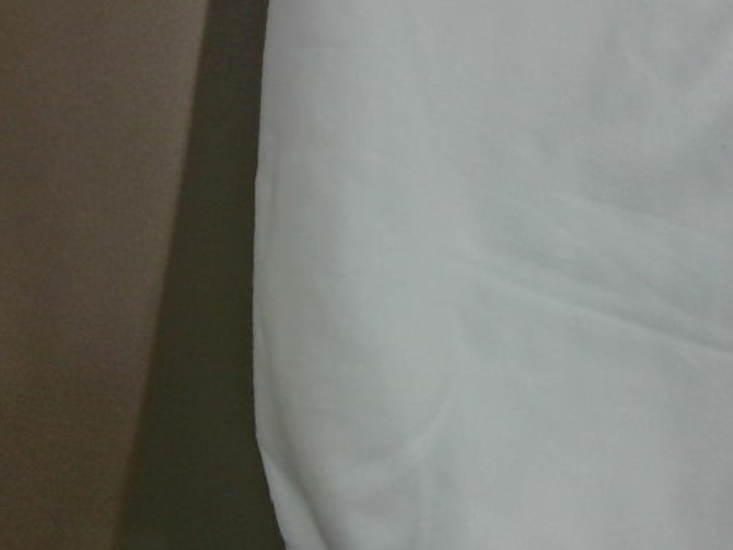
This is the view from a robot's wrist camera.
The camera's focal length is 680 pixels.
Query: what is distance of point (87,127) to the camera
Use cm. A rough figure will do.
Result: 15 cm
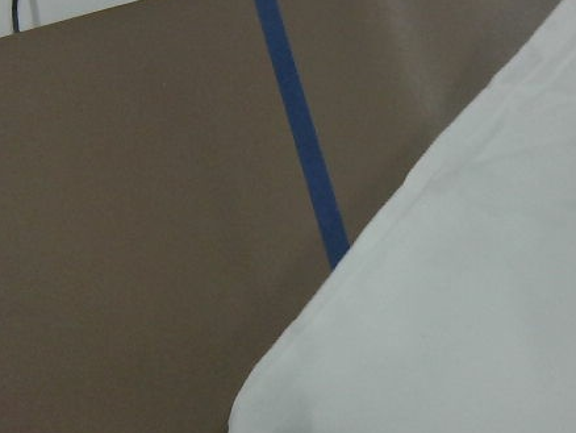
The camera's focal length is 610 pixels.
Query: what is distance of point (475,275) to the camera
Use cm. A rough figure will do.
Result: 25 cm
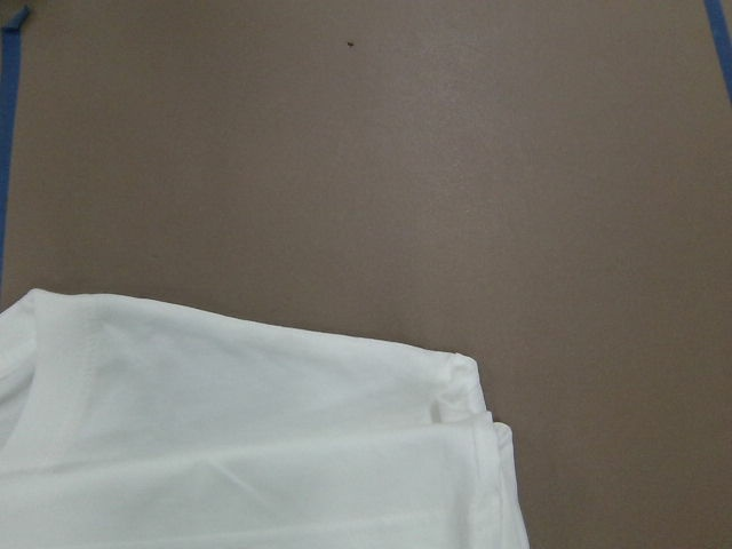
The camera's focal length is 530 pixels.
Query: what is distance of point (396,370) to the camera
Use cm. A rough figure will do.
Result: 25 cm
